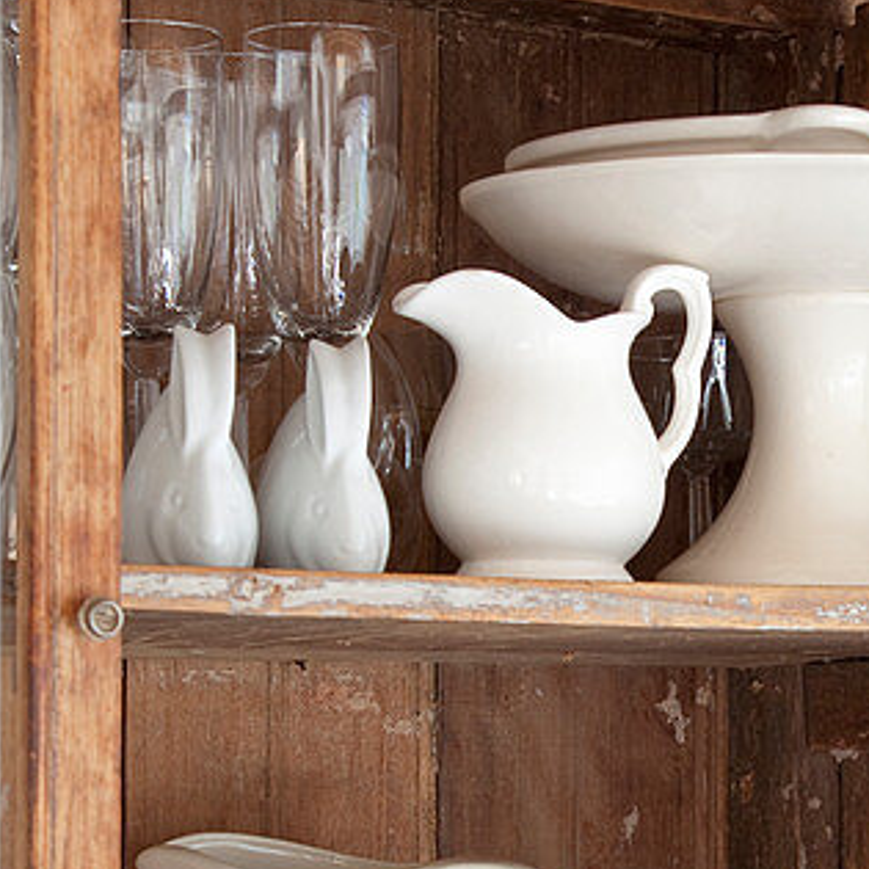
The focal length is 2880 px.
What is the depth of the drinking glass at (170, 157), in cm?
125.9
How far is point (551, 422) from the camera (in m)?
1.321
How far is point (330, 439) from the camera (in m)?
1.285
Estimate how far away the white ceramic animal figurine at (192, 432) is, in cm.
123.2
